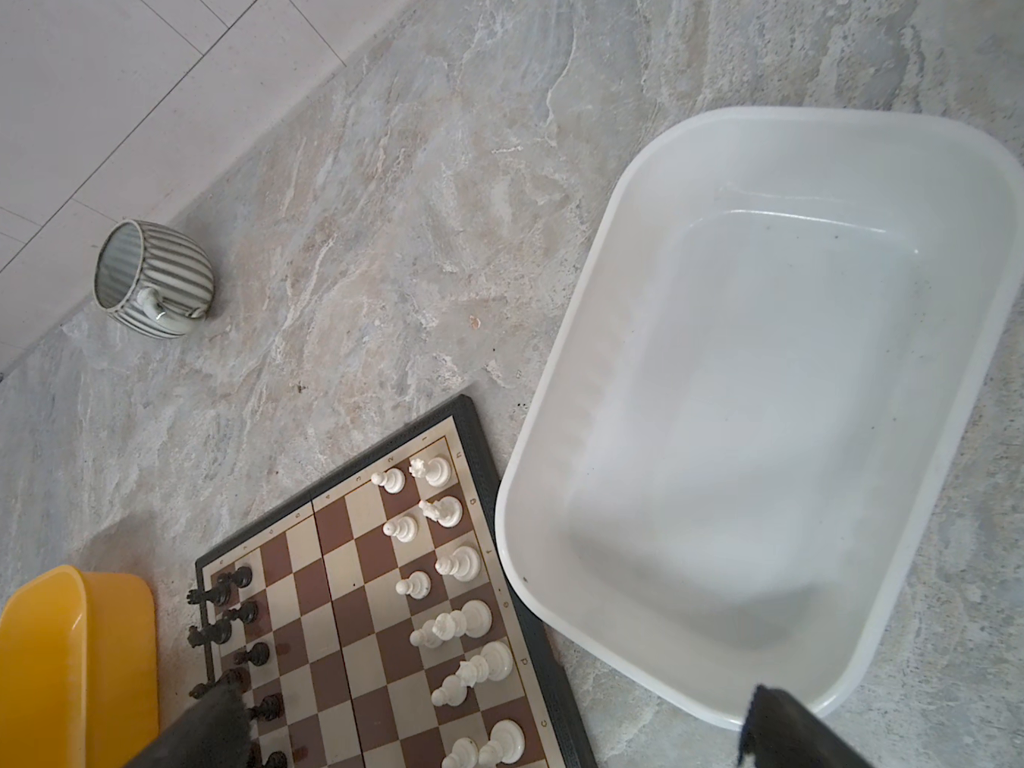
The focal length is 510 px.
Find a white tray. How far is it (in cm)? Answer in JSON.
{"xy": [776, 410], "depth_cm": 26.7}
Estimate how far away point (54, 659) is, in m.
0.505
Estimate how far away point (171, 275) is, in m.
0.472
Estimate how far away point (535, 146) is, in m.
0.372
